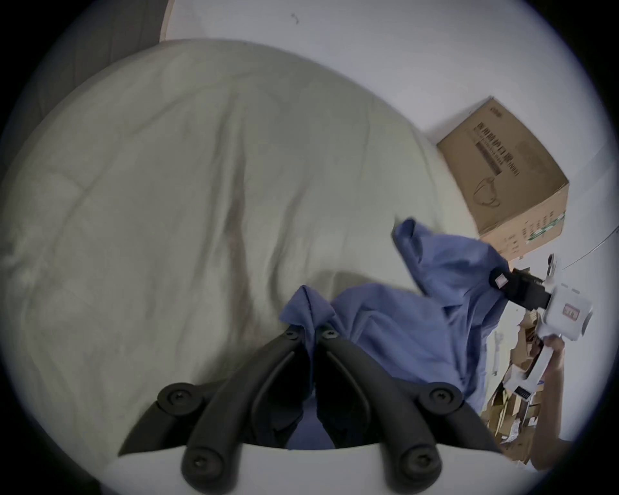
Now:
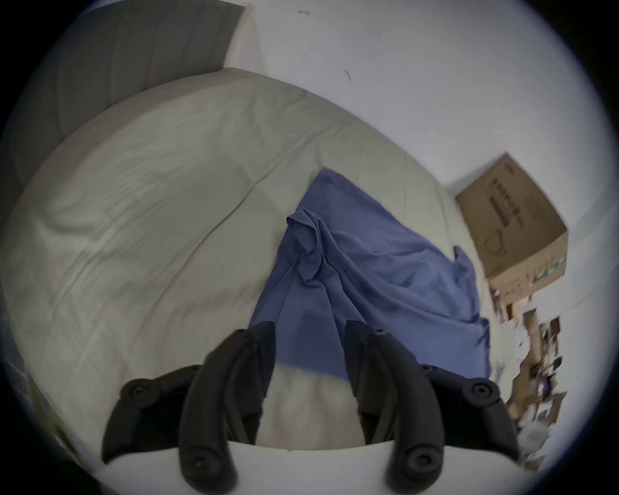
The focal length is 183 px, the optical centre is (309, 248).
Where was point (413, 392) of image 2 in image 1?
on the gripper
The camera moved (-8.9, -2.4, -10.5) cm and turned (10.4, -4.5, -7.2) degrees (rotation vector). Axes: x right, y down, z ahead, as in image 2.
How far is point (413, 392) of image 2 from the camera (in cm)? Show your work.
In image 1: it moves with the camera, so can't triangulate
Depth by eye ≈ 4.2 cm
